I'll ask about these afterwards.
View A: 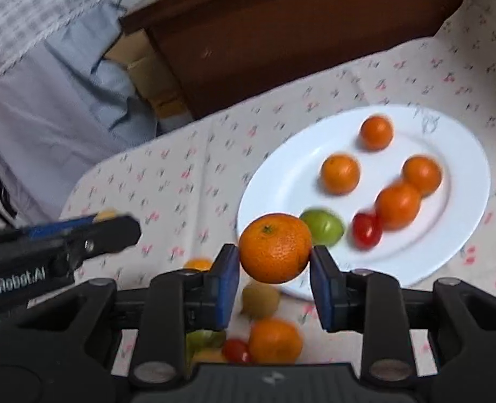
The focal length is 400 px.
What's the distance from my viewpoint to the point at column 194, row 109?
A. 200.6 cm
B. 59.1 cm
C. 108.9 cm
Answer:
B
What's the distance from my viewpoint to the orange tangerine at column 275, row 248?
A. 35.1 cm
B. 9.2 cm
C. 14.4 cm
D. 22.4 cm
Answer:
C
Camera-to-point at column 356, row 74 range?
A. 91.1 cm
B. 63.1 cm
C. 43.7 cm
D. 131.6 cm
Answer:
C
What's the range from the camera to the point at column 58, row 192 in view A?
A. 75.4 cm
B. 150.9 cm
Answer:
A
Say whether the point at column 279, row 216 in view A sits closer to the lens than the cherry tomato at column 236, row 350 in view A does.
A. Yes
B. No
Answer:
A
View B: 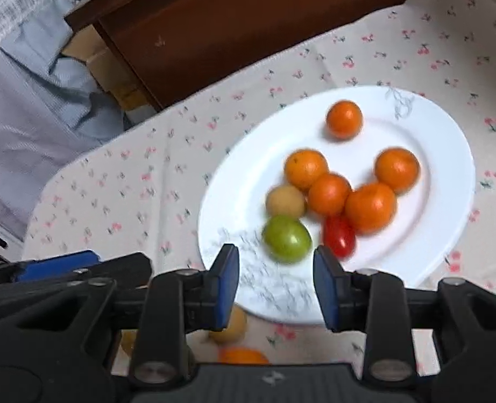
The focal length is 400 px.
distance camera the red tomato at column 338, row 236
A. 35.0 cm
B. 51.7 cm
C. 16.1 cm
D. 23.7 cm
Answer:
D
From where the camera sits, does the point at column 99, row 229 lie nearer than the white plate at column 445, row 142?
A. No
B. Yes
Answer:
A
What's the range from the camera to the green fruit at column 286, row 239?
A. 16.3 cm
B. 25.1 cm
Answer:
B
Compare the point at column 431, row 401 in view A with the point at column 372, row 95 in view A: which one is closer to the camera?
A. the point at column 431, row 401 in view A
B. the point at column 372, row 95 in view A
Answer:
A
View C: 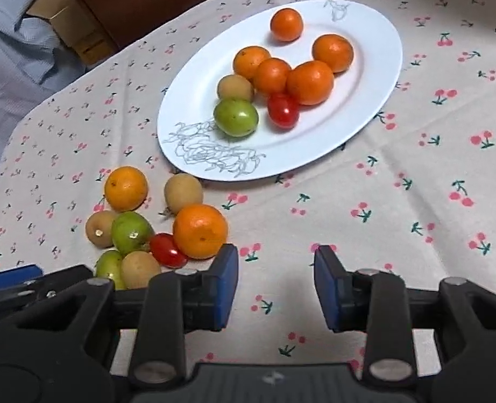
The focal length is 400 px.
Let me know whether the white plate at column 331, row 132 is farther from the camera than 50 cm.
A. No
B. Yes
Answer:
A
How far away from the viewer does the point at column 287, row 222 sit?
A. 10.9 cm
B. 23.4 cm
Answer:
B
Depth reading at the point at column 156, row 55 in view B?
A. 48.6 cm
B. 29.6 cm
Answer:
A
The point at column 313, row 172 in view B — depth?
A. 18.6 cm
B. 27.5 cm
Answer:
B
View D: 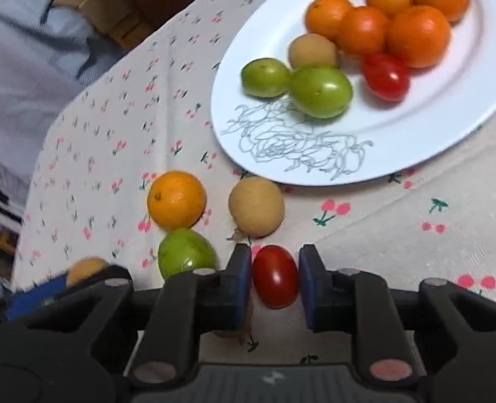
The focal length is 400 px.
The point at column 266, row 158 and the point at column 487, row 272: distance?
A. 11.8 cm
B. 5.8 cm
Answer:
A
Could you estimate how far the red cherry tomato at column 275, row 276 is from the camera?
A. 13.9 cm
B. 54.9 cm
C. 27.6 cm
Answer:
A
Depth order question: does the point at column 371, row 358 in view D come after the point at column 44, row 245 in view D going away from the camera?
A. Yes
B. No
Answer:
B
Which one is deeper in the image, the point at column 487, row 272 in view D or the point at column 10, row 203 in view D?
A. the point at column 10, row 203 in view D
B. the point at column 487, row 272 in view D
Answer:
A
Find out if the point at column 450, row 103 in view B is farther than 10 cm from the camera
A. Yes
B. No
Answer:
A
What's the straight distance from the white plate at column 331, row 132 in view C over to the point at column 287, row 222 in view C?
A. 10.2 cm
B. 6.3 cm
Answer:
B
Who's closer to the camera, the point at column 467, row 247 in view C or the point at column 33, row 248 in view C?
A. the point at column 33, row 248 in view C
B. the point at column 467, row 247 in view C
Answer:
B
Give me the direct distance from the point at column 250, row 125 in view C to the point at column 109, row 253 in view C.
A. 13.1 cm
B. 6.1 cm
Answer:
A
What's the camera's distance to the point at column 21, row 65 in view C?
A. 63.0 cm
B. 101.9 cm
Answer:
A
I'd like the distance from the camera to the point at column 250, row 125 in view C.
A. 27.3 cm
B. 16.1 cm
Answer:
A
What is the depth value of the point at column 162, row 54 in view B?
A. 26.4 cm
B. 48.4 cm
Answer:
B
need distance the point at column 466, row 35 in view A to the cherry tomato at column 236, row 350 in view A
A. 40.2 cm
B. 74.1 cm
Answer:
A
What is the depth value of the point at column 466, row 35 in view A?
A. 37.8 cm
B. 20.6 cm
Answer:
A
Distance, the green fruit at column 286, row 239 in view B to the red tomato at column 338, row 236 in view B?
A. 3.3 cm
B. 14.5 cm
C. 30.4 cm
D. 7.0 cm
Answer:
A
